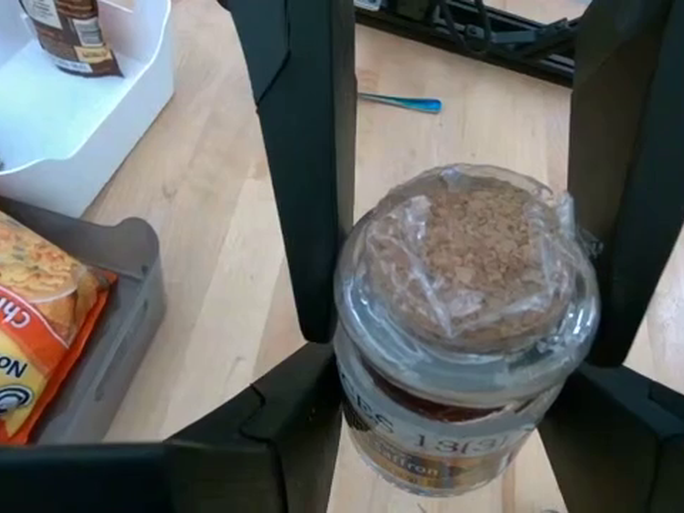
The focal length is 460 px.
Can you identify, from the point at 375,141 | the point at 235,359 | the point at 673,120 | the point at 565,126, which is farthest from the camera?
the point at 565,126

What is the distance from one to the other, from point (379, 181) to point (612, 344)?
0.36 m

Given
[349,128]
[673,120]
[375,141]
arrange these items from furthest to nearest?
[375,141] → [349,128] → [673,120]

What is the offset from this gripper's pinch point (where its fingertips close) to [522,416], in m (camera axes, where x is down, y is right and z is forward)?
(0.003, 0.005, -0.044)

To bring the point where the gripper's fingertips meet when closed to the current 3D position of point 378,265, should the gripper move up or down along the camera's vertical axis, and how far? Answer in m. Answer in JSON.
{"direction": "up", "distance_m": 0.019}

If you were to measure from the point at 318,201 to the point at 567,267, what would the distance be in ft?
0.12

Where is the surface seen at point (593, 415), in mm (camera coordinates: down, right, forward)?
(26, 40, 70)

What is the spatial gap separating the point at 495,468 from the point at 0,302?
0.904 ft

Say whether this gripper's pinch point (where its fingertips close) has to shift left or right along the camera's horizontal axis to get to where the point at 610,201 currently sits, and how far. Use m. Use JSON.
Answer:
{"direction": "right", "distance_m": 0.018}

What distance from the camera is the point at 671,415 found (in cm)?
5.9

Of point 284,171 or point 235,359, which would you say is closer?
point 284,171

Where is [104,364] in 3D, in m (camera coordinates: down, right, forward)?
(0.055, -0.120, 0.246)

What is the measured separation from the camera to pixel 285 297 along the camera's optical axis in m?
0.35

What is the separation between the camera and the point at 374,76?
0.47m

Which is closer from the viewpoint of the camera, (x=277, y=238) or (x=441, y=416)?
(x=441, y=416)

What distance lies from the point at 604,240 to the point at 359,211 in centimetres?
33.4

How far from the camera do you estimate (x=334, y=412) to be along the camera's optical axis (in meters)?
0.09

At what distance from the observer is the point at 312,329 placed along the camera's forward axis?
0.07 m

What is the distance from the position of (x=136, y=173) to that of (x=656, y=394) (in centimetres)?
39.0

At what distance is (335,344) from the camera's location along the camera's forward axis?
7.3 cm

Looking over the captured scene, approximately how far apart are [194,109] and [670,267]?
474 millimetres

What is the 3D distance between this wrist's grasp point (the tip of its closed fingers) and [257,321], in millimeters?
249

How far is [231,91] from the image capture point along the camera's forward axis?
17.14 inches

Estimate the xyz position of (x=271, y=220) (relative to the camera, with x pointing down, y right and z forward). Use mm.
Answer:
(-29, -56, 381)

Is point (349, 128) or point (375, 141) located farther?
point (375, 141)

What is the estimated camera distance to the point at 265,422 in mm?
64

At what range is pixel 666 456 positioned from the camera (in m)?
0.05
